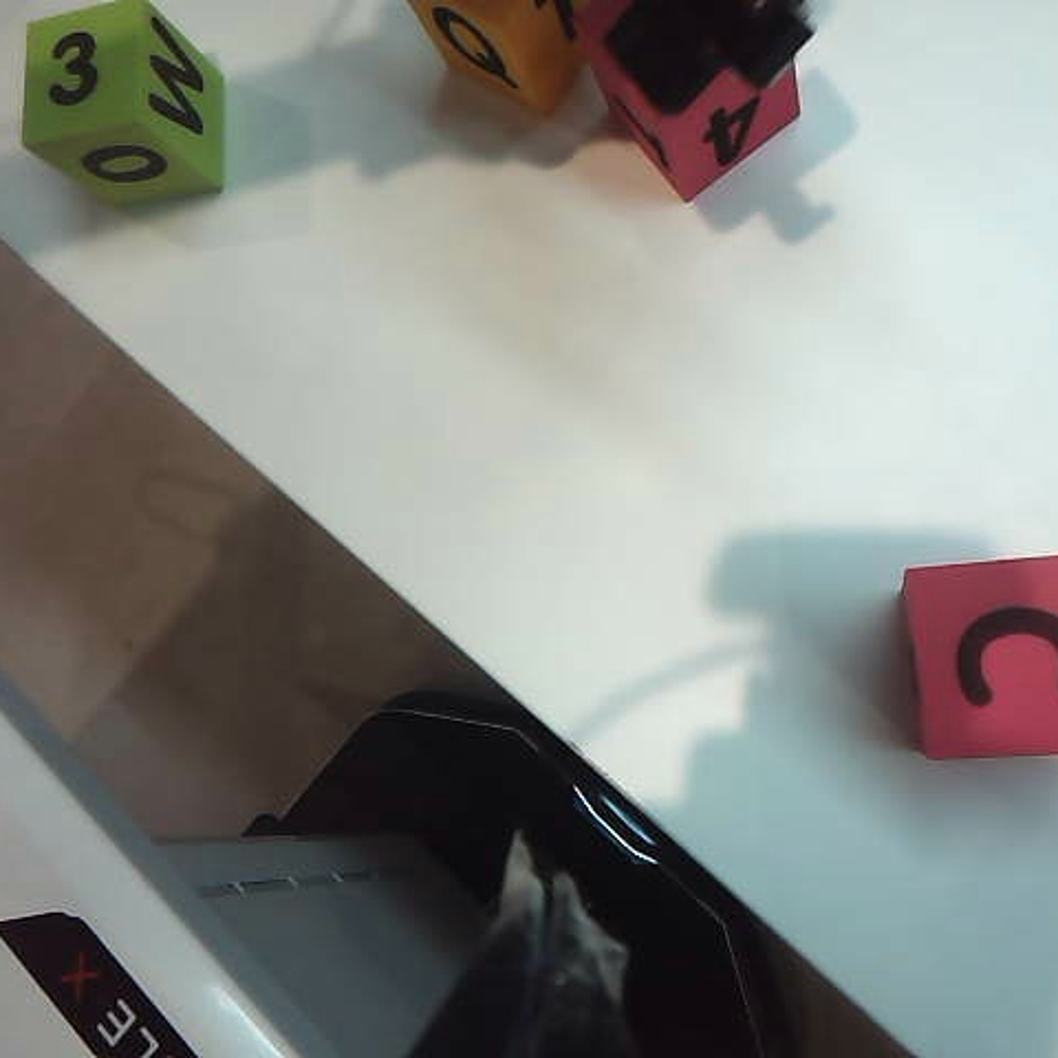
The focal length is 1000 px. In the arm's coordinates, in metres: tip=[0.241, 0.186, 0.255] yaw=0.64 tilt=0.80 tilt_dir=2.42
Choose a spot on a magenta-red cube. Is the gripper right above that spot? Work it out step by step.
Magenta-red cube: at (1015, 638)
Going straight down, the gripper lands at: (768, 813)
Error right in the image ≈ 0.069 m
Error up in the image ≈ 0.049 m
Image right, in the arm's axes = (cos(yaw), sin(yaw)) = (cos(0.64), sin(0.64)) = (0.802, 0.597)
Image up, in the arm's axes = (-sin(yaw), cos(yaw)) = (-0.597, 0.802)
Move = error right × image right + error up × image up = 0.069 × (0.802, 0.597) + 0.049 × (-0.597, 0.802) = (0.026, 0.080) m
Goal = tip + move = (0.241, 0.186) + (0.026, 0.080) = (0.267, 0.266) m
Distance to move = √(0.026² + 0.080²) = 0.084 m
Lined up (within 0.02 m)? 0.084 ≥ 0.02, so no
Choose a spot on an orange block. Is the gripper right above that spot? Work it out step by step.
Orange block: at (516, 45)
Going straight down, the gripper lands at: (768, 813)
Error right in the image ≈ -0.077 m
Error up in the image ≈ 0.248 m
Image right, in the arm's axes = (cos(yaw), sin(yaw)) = (cos(0.64), sin(0.64)) = (0.802, 0.597)
Image up, in the arm's axes = (-sin(yaw), cos(yaw)) = (-0.597, 0.802)
Move = error right × image right + error up × image up = -0.077 × (0.802, 0.597) + 0.248 × (-0.597, 0.802) = (-0.210, 0.153) m
Goal = tip + move = (0.241, 0.186) + (-0.210, 0.153) = (0.031, 0.339) m
Distance to move = √((-0.210)² + 0.153²) = 0.260 m
Lined up (within 0.02 m)? 0.260 ≥ 0.02, so no
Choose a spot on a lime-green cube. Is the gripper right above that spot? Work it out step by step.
Lime-green cube: at (124, 100)
Going straight down, the gripper lands at: (768, 813)
Error right in the image ≈ -0.221 m
Error up in the image ≈ 0.241 m
Image right, in the arm's axes = (cos(yaw), sin(yaw)) = (cos(0.64), sin(0.64)) = (0.802, 0.597)
Image up, in the arm's axes = (-sin(yaw), cos(yaw)) = (-0.597, 0.802)
Move = error right × image right + error up × image up = -0.221 × (0.802, 0.597) + 0.241 × (-0.597, 0.802) = (-0.321, 0.061) m
Goal = tip + move = (0.241, 0.186) + (-0.321, 0.061) = (-0.080, 0.247) m
Distance to move = √((-0.321)² + 0.061²) = 0.327 m
Lined up (within 0.02 m)? 0.327 ≥ 0.02, so no
